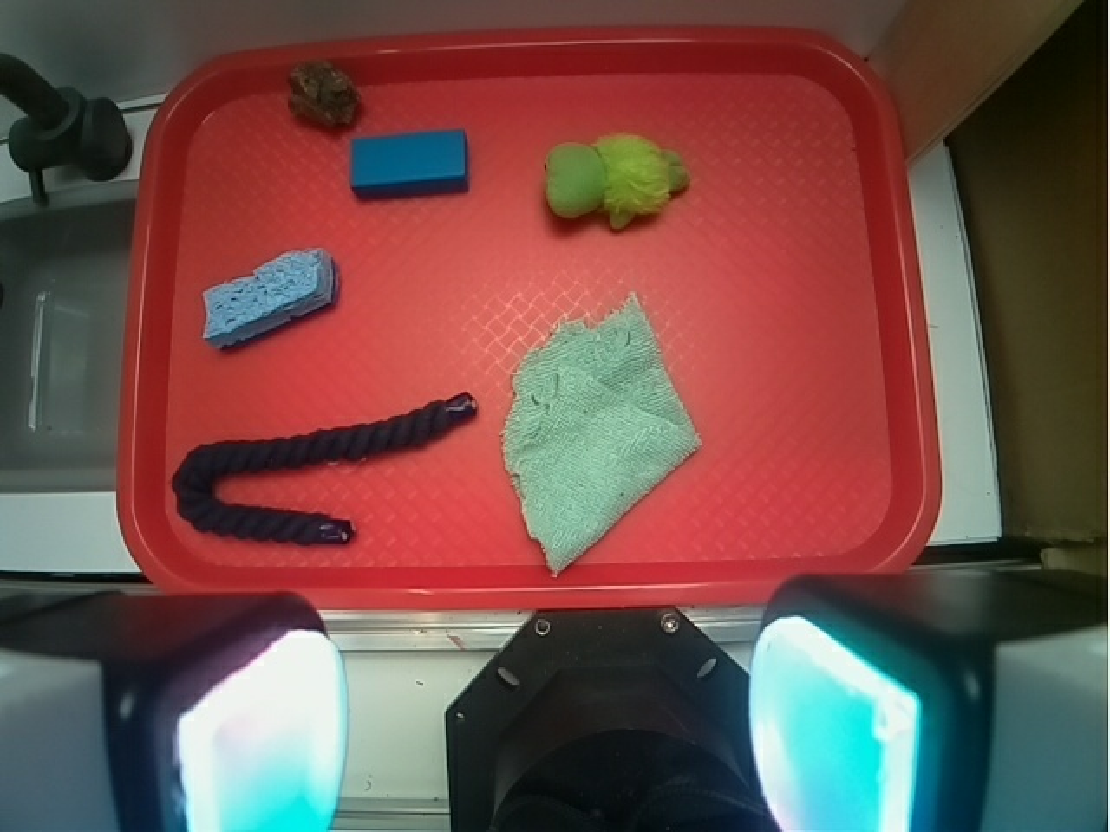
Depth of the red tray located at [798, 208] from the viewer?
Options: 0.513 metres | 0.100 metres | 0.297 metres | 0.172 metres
0.297 metres

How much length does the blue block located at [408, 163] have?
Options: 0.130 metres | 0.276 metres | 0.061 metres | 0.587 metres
0.061 metres

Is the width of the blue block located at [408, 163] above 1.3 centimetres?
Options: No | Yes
Yes

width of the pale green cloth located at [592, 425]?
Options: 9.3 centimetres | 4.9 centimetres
9.3 centimetres

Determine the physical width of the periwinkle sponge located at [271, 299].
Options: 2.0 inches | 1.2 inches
1.2 inches

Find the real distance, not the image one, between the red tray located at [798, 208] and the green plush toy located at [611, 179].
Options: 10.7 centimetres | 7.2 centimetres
10.7 centimetres

